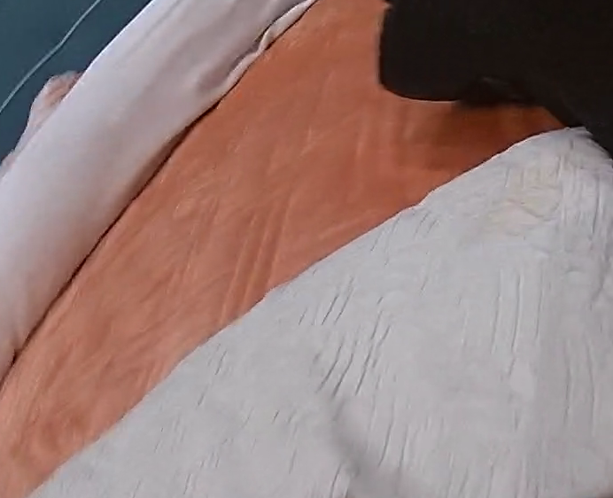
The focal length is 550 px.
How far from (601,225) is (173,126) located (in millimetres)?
694

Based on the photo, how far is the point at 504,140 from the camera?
192 mm

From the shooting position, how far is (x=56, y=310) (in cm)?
60.5

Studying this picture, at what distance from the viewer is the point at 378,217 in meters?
0.21

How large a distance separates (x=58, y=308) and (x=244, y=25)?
0.47 m

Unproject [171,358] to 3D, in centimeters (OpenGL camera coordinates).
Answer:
(-7.1, -5.2, -27.2)

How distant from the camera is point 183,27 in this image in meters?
0.75

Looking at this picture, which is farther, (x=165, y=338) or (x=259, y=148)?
(x=259, y=148)

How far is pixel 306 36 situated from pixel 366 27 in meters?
0.15

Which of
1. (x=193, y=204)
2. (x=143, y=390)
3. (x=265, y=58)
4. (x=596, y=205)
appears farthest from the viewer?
(x=265, y=58)

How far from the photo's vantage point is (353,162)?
26.7cm

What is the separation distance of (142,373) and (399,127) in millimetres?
186

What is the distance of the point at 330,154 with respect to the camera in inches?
11.55

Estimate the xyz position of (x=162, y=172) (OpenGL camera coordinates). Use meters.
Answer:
(-0.167, 0.092, -0.608)

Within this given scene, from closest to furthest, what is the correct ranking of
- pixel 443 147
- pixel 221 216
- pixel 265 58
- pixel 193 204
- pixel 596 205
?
pixel 596 205 → pixel 443 147 → pixel 221 216 → pixel 193 204 → pixel 265 58

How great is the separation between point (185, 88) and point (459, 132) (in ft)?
1.99

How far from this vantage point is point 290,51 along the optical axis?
23.02 inches

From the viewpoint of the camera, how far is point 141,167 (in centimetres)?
73.1

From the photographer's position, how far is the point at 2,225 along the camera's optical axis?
0.68m

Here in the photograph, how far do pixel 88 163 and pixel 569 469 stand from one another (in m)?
0.73

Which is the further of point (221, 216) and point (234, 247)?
point (221, 216)

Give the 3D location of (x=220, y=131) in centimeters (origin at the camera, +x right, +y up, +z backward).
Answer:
(-8.8, 11.6, -52.6)

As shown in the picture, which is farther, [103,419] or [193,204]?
[193,204]
